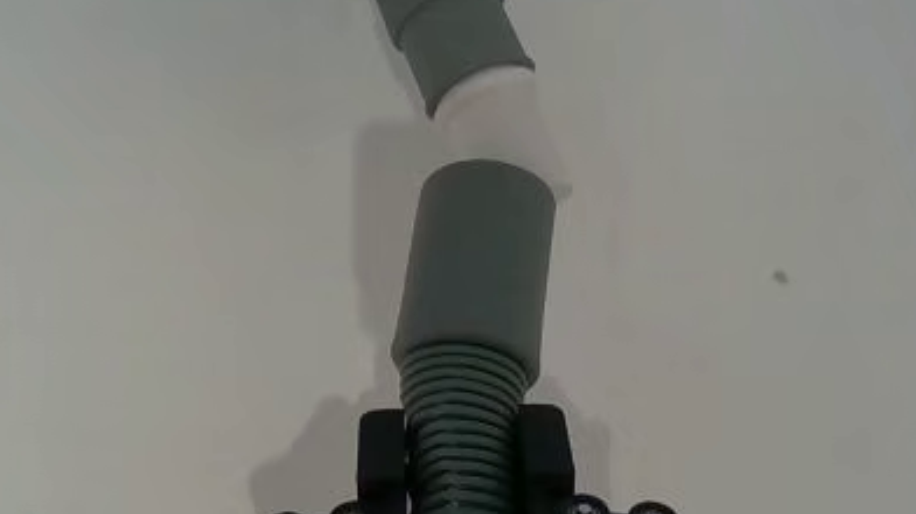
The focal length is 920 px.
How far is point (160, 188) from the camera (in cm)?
23.3
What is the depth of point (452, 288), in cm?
17.2
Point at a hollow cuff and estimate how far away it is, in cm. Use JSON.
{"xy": [487, 258], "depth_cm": 17.4}
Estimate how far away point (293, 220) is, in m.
0.238
